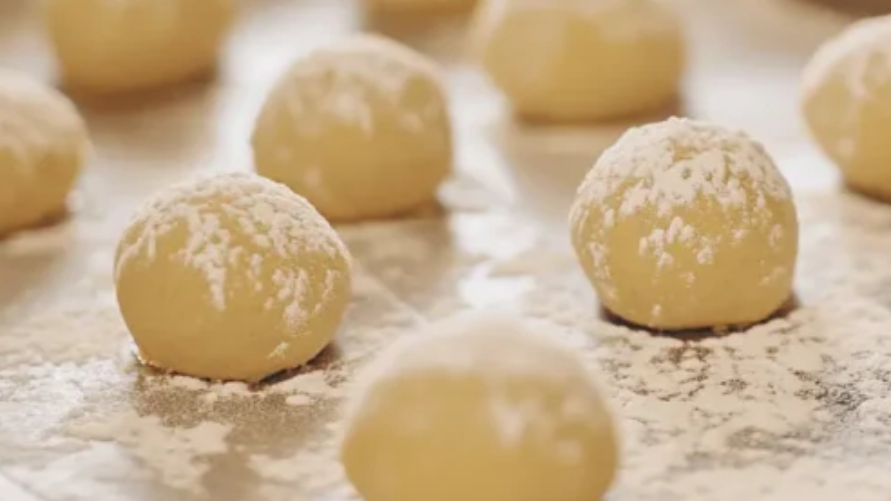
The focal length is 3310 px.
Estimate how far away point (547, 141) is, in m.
0.580
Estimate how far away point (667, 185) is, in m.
0.496
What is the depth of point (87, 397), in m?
0.478
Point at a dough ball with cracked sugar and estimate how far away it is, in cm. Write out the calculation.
Position in the image: (482, 438)
Opposite edges: (341, 445), (616, 434)
Apparent size = √((616 - 341)² + (445 - 434)²) = 275 px
Physical size ≈ 3.6 cm
Distance from the camera = focal length · physical size / apparent size = 3310 · 3.6 / 275 = 43.3 cm
